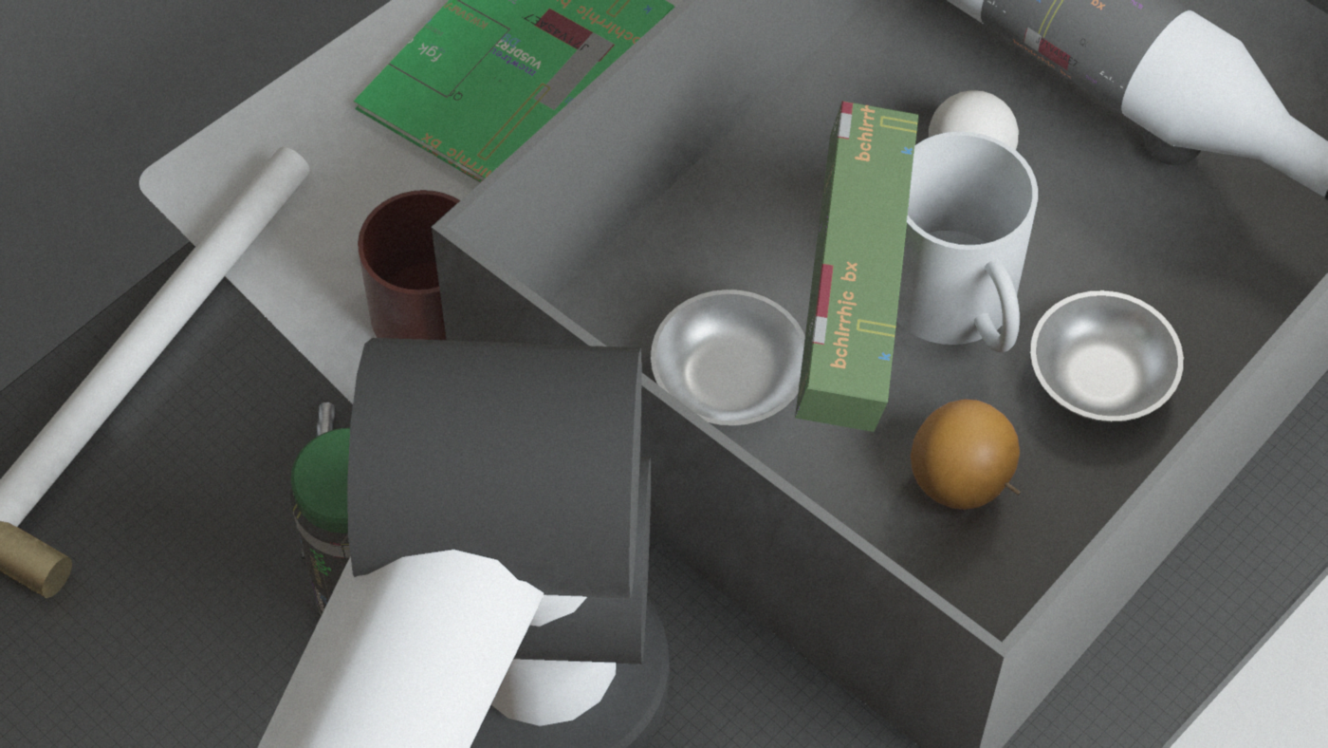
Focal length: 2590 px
### Quick one: the box at [857, 268] nearer the lens than the spot at pixel [262, 13]? Reply YES or NO.
YES

### Tell me how far into the scene the bowl at [1106, 356] sits, measured from the camera. Roughly is fine.
The depth is 1.6 m.

### Range to the mug at [966, 210]? Roughly is fine.
The camera is 1.6 m from the mug at [966, 210].

### Tell me the distance between the spot at pixel [966, 329] and the spot at pixel [830, 335]. Roughly is fine.
Roughly 0.2 m.

### What's the z-distance of the spot at pixel [387, 92] from the camera? Roughly is fine.
About 1.7 m.

### I want to know how far the mug at [966, 210] is from the box at [857, 268]. Roughly is fine.
Best guess: 0.2 m.

